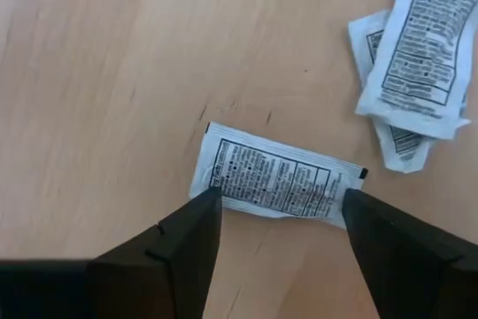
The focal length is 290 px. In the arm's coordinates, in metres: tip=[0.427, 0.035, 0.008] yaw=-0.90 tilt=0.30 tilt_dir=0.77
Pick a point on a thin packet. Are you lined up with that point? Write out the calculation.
Thin packet: at (281, 181)
Where the gripper would land: (281, 208)
Error right in the image ~ -0.001 m
Error up in the image ~ 0.011 m
Image right, in the arm's axes = (cos(yaw), sin(yaw)) = (cos(-0.90), sin(-0.90)) = (0.622, -0.783)
Image up, in the arm's axes = (-sin(yaw), cos(yaw)) = (0.783, 0.622)
Move = error right * image right + error up * image up = -0.001 * (0.622, -0.783) + 0.011 * (0.783, 0.622) = (0.008, 0.008) m
Goal = tip + move = (0.427, 0.035) + (0.008, 0.008) = (0.435, 0.043) m
Length of the move = sqrt(0.008**2 + 0.008**2) = 0.011 m
Lined up (within 0.02 m)? 0.011 < 0.02, so yes
